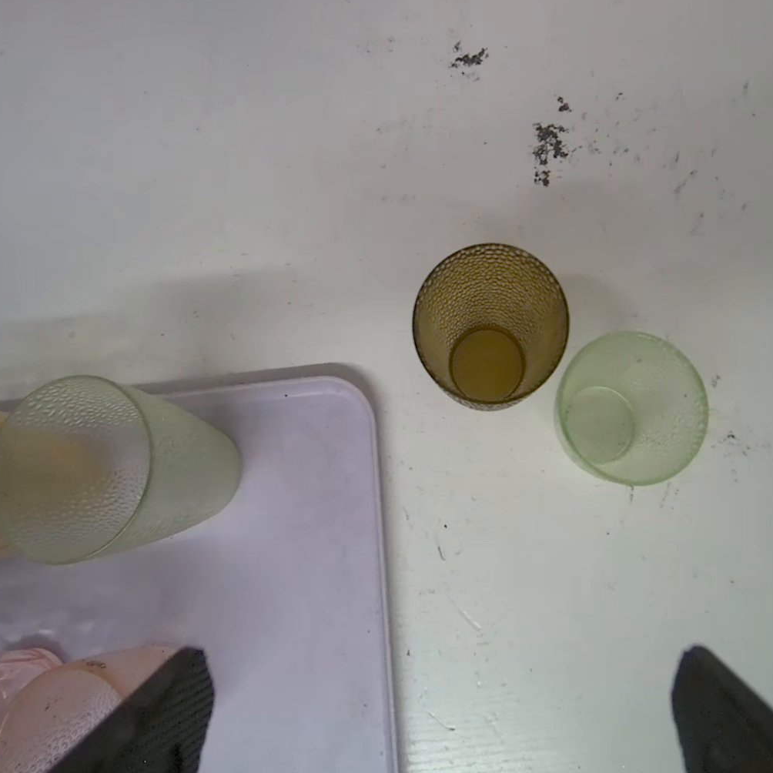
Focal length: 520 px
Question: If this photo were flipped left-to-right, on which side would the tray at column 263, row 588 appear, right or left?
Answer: right

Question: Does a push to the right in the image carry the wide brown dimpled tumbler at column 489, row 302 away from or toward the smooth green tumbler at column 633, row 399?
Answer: toward

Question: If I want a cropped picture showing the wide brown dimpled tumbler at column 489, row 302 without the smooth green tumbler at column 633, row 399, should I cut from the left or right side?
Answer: right

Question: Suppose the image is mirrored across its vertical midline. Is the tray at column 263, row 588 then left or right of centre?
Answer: right

